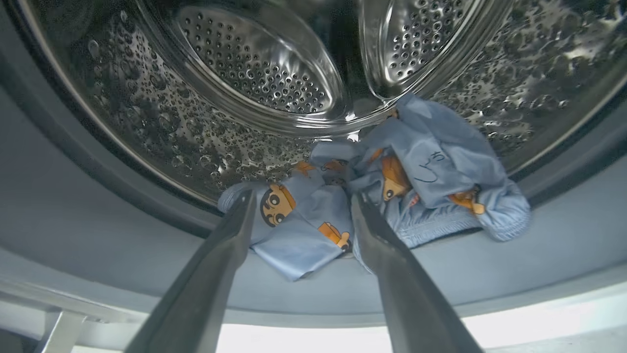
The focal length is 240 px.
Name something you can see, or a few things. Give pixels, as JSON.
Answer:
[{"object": "clothes", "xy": [441, 161]}]

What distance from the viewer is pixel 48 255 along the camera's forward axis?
0.11 meters

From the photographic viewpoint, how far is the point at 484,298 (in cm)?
15.6

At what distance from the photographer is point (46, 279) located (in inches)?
4.22

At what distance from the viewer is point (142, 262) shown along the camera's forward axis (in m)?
0.15

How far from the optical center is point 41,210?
0.11m

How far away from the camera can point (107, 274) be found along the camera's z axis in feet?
0.44
